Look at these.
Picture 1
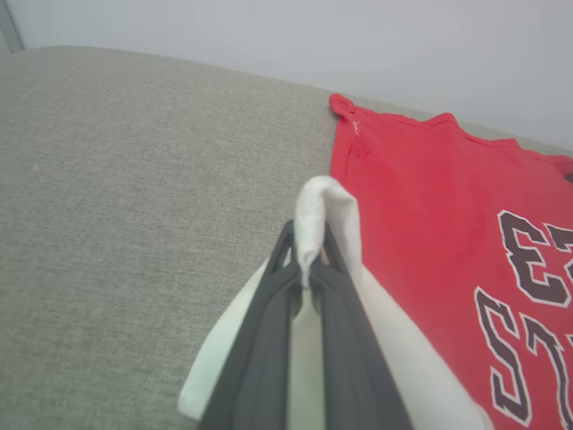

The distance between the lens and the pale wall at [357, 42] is 49 centimetres.
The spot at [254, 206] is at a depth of 21 centimetres.
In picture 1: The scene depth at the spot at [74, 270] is 16 centimetres.
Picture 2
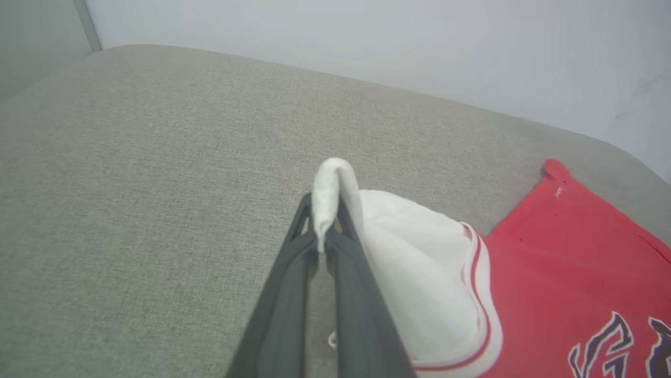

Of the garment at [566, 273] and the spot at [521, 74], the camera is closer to the garment at [566, 273].
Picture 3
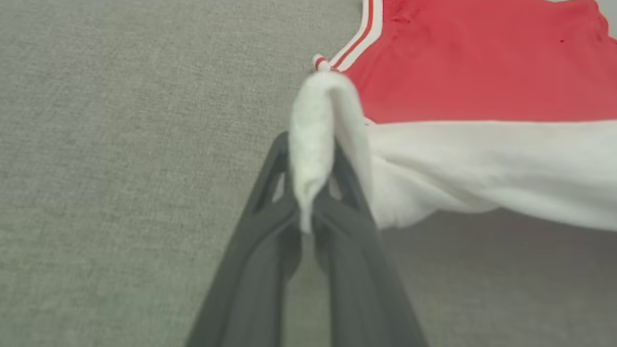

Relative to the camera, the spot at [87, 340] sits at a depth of 15 centimetres.
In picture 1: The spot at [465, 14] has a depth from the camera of 43 centimetres.
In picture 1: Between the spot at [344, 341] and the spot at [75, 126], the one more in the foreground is the spot at [344, 341].
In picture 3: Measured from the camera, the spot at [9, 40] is 23 centimetres away.
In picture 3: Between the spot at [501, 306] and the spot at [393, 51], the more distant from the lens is the spot at [393, 51].
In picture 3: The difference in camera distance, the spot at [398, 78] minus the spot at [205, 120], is 5 centimetres.
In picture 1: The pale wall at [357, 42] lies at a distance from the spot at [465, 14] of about 18 centimetres.
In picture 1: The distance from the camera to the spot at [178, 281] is 17 centimetres.
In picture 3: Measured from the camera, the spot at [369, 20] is 30 centimetres away.
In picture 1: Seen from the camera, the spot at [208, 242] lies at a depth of 18 centimetres.
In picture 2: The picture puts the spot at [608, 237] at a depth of 28 centimetres.
